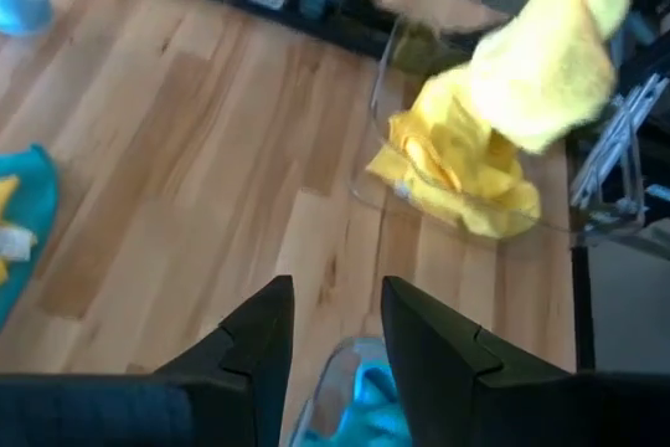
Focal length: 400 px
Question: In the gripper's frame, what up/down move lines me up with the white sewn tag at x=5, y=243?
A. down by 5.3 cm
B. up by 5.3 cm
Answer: A

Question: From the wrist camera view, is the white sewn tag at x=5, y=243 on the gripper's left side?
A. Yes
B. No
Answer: A

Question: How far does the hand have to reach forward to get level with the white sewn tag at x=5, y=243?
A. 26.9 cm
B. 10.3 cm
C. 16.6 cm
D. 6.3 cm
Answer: C

